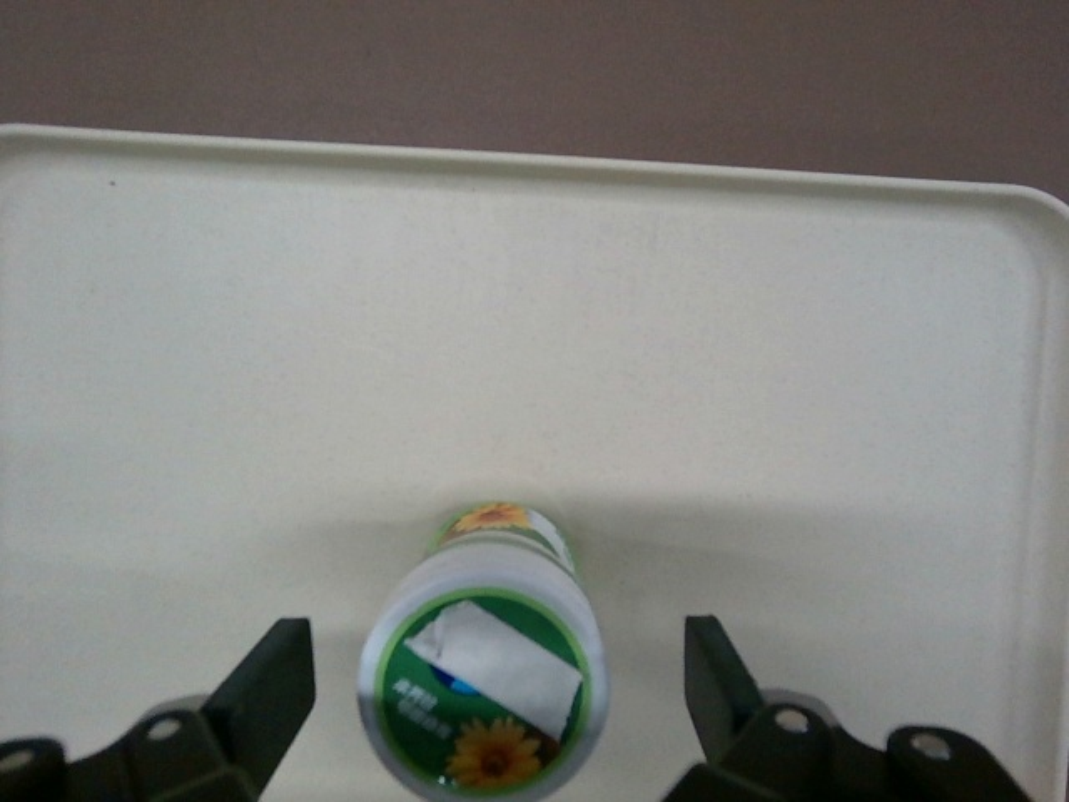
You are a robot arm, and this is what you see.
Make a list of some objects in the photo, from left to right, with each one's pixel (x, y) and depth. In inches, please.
1. white plastic tray: [246, 385], 8.5 in
2. white bottle: [483, 674], 5.5 in

